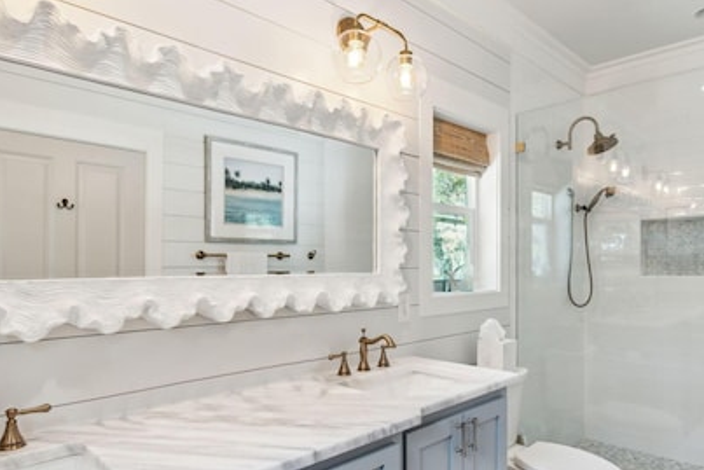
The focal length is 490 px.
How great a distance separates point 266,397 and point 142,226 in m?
0.58

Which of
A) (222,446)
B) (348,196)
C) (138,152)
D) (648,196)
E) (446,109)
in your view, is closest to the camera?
(222,446)

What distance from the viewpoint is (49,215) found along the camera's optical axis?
4.04 feet

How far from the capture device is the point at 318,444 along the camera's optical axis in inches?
41.3

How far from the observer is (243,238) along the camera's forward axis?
5.11ft

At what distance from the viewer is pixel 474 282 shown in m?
2.45

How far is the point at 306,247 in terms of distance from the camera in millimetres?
1705

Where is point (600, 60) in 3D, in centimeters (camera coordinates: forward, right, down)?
(310, 163, -114)

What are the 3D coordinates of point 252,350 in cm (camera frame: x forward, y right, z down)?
(157, -30, 36)

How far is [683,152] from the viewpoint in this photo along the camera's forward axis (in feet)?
8.86

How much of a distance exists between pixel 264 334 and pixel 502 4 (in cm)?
203

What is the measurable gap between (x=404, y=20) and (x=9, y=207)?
1.59 meters

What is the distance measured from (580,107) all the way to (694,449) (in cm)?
207

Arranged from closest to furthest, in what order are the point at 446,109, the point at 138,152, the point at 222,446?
the point at 222,446 < the point at 138,152 < the point at 446,109

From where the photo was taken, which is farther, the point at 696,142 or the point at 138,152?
the point at 696,142

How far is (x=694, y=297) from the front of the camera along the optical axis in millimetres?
2575

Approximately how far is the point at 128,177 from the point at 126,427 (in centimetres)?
62

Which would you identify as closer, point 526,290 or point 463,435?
point 463,435

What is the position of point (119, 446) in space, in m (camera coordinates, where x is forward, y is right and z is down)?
(1.08, -0.48, 0.45)

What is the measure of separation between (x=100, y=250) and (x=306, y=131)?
74cm

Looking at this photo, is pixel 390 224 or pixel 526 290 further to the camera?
pixel 526 290

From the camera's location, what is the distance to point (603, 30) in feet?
8.89

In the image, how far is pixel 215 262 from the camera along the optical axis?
1.49 meters
